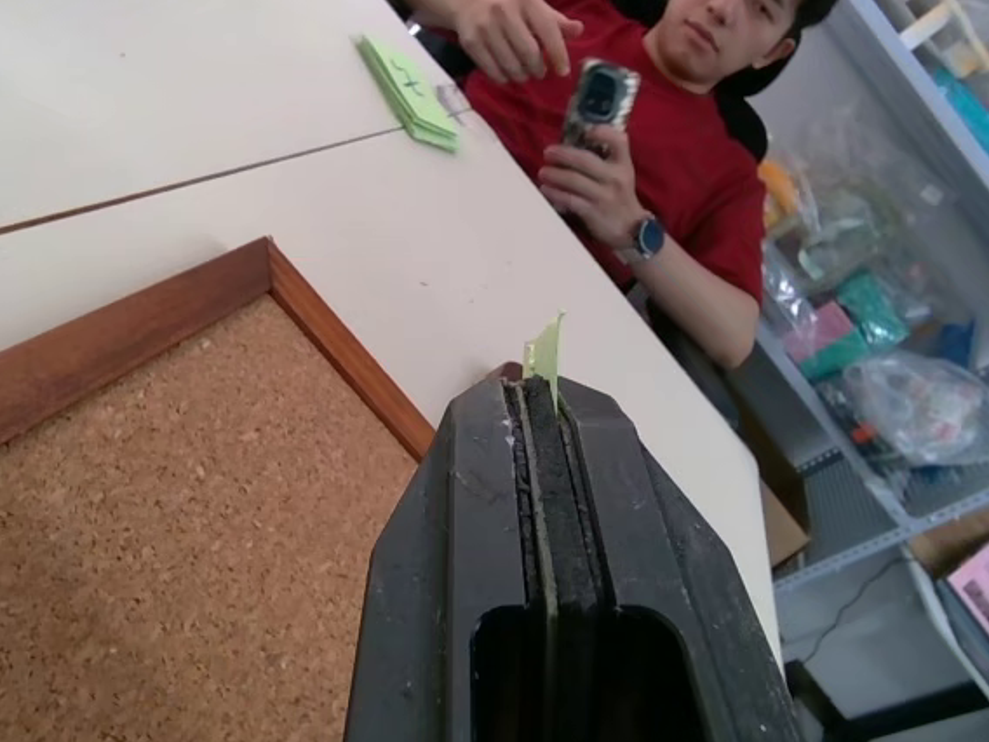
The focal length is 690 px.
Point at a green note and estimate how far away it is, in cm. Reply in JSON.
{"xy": [411, 96], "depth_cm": 47.9}
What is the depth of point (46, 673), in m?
0.128
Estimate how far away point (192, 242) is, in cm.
24.0
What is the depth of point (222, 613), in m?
0.160
